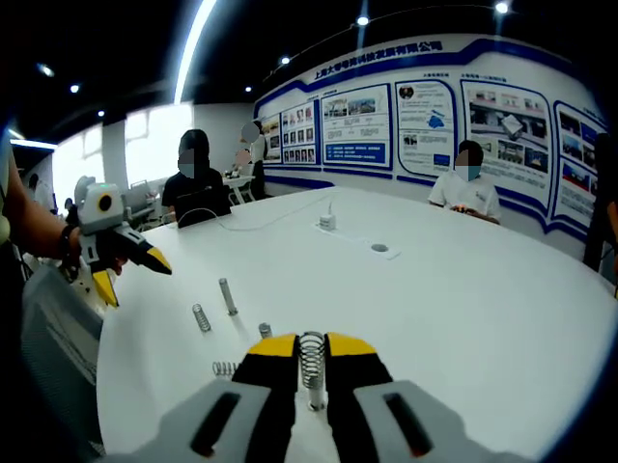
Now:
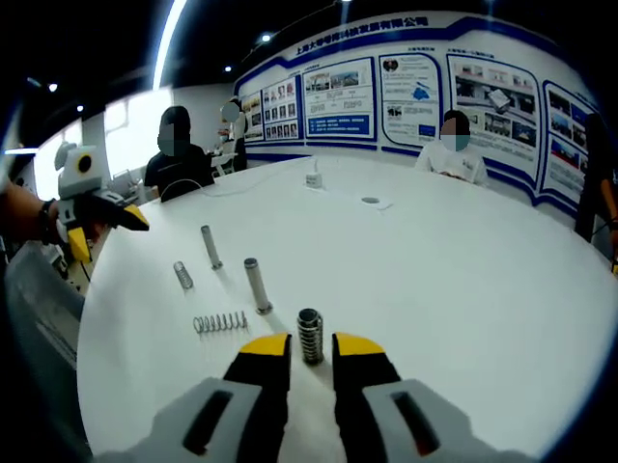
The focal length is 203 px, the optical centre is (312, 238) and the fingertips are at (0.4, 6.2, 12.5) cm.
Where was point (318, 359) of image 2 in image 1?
[320, 405]
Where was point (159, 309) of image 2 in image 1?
[179, 346]
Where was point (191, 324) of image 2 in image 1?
[210, 367]
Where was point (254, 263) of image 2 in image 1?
[267, 329]
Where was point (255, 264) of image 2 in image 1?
[268, 330]
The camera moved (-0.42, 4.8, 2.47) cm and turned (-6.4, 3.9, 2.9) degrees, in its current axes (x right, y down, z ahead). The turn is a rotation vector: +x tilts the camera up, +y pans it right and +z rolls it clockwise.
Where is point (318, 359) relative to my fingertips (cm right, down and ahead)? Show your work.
In image 1: (320, 405)
Lens distortion: too large to triangulate
Depth by eye ≈ 13.2 cm
Right of the camera ≈ 0.4 cm
Down from the camera ≈ 9.0 cm
Offset = (right, down, depth) - fingertips = (0.4, 9.0, 13.2) - (0.4, 6.2, 12.5) = (0.0, 2.8, 0.7) cm
If I closed now, would that point be between the fingertips? no
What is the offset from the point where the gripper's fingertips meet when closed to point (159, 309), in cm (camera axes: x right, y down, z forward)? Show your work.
In image 1: (179, 346)
Lens distortion: too large to triangulate
Depth by eye ≈ 17.7 cm
Right of the camera ≈ -17.8 cm
Down from the camera ≈ 8.3 cm
Offset = (right, down, depth) - fingertips = (-17.8, 8.3, 17.7) - (0.4, 6.2, 12.5) = (-18.2, 2.1, 5.2) cm
If I closed now, would that point be between the fingertips? no
